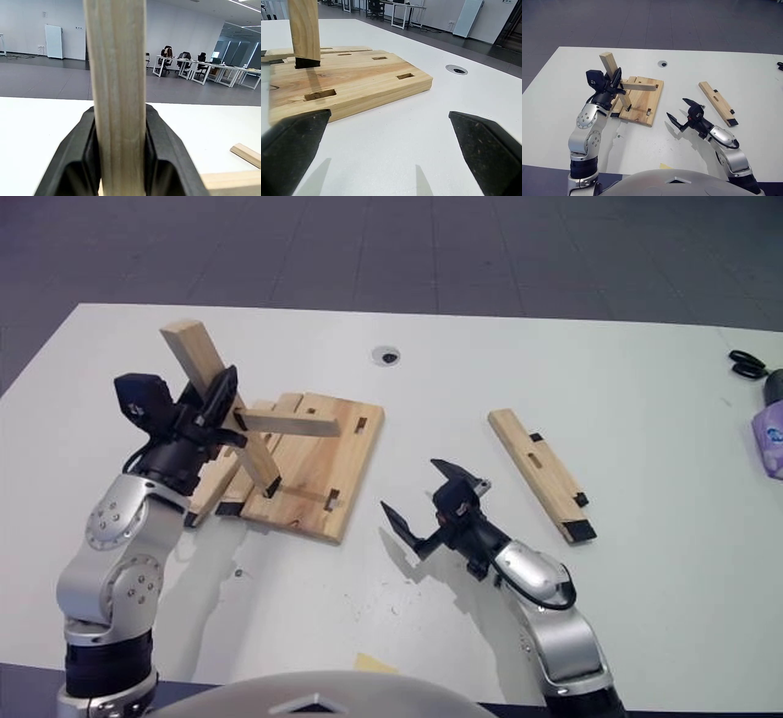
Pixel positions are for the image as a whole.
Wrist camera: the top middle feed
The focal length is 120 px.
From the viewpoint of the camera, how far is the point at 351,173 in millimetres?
108

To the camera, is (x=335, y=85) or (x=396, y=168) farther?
(x=335, y=85)

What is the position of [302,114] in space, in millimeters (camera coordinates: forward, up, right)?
(73, -6, -52)

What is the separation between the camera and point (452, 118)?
9.1 cm

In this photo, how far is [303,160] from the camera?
68 millimetres

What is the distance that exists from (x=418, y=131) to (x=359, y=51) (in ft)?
0.710

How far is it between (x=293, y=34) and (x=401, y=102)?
0.160 metres

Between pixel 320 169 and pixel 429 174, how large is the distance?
97mm

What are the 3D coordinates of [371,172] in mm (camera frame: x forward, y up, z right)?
(113, -61, -18)

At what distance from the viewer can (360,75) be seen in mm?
187

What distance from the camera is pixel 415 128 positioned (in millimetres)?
155

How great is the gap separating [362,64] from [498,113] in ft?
0.772

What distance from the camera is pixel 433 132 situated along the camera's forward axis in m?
0.153

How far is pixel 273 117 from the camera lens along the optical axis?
0.376ft

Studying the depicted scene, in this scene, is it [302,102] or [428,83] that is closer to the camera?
[302,102]

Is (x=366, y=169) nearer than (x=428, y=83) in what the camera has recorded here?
Yes

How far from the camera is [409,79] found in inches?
7.77
